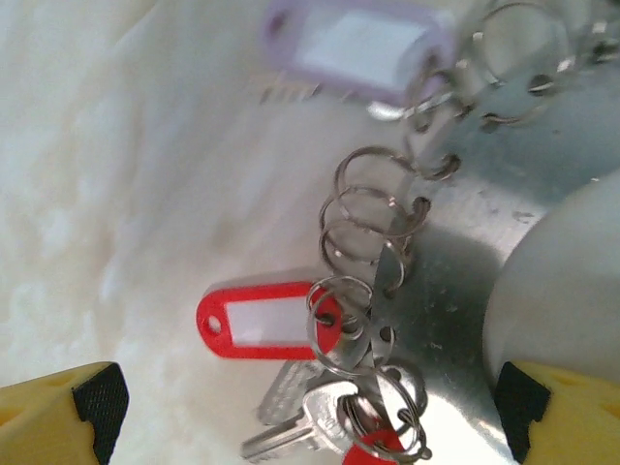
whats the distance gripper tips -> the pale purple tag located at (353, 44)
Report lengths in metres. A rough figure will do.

0.08 meters

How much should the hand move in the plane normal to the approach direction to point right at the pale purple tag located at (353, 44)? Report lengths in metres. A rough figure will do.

0.01 meters to the right, then 0.07 meters up

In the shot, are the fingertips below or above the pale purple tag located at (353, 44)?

below

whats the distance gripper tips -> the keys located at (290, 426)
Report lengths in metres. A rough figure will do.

0.04 meters

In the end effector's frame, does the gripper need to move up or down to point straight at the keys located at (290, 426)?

down

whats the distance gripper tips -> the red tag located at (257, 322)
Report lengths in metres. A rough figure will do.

0.03 meters

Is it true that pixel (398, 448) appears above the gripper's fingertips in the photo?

no

